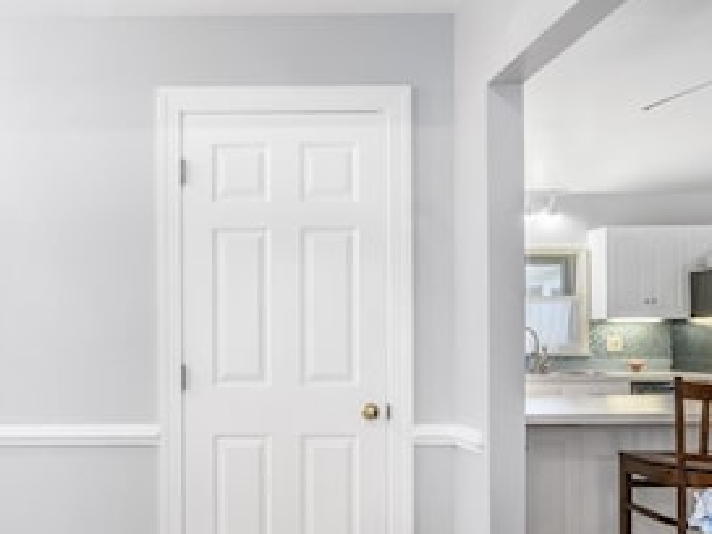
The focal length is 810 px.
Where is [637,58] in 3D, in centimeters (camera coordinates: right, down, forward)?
(121, -91, 413)

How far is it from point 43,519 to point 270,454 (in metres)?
0.91

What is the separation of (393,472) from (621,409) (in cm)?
122

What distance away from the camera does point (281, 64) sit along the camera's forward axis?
126 inches

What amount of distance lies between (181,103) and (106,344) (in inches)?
37.7

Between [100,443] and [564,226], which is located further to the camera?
[564,226]

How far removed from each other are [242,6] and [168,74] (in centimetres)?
36

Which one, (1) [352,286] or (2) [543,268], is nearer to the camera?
(1) [352,286]

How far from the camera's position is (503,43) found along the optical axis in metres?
2.84

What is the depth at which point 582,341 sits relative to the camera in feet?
24.4

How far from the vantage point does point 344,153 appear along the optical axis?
3211 mm

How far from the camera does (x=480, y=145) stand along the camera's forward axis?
302 centimetres

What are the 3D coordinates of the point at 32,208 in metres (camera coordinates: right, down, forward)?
(-1.22, -0.23, 2.92)

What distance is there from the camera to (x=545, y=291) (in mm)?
7465

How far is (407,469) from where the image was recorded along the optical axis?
3.10 metres

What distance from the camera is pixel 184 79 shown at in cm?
311

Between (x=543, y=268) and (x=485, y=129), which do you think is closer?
(x=485, y=129)

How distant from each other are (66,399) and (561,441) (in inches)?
81.4

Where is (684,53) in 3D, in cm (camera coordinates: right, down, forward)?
(138, -90, 406)

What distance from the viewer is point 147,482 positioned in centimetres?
292

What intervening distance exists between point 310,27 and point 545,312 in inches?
185
